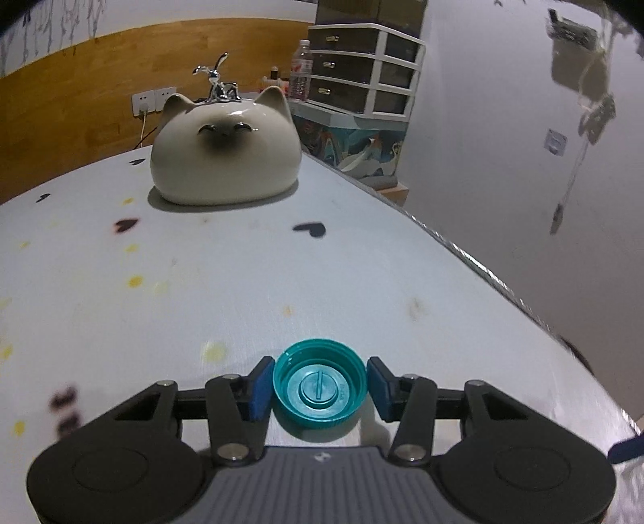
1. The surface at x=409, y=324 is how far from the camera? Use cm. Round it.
It's 21 cm away.
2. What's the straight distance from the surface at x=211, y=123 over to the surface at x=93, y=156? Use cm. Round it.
Somewhere around 97 cm.
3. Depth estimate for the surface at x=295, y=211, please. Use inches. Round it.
Depth: 12 in.
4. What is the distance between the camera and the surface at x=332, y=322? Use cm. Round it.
Looks like 20 cm.
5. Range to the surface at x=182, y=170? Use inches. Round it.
10 in.
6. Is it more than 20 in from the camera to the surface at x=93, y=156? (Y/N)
Y
